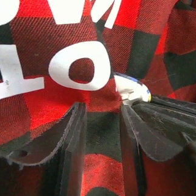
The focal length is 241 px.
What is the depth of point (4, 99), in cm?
12.2
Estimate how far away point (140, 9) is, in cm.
16.4
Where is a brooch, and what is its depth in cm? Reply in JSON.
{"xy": [132, 90], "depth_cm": 15.4}
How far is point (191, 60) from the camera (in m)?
0.207
